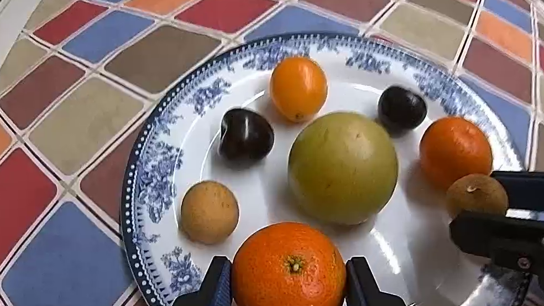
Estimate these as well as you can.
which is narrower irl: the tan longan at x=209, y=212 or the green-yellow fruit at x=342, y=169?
The tan longan.
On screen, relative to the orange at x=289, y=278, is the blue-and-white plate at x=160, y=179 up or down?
Up.
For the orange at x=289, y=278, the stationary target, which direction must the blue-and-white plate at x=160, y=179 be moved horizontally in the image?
Right.
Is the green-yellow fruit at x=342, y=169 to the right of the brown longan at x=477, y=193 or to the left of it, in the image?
Left.
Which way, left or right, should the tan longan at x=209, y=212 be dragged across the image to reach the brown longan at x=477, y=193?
Right.
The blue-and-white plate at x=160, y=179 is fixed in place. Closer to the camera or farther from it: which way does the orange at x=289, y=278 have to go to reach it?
Farther.
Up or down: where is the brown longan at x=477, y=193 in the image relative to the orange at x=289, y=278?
Up.
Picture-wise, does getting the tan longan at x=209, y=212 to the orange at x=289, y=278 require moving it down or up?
Down.
